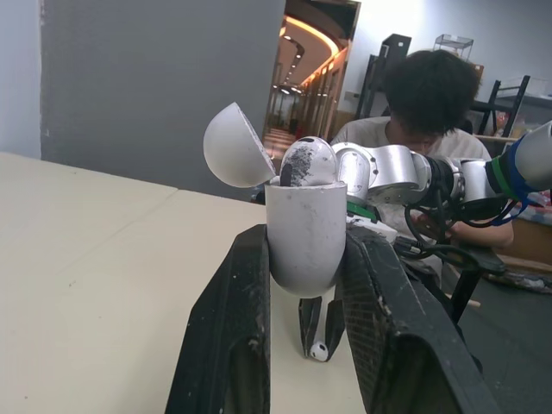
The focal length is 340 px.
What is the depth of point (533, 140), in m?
0.341
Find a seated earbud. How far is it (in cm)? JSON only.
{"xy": [307, 162], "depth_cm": 8.1}
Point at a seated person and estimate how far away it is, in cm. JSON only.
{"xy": [422, 96], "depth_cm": 79.8}
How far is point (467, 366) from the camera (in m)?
0.054
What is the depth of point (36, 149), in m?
0.799
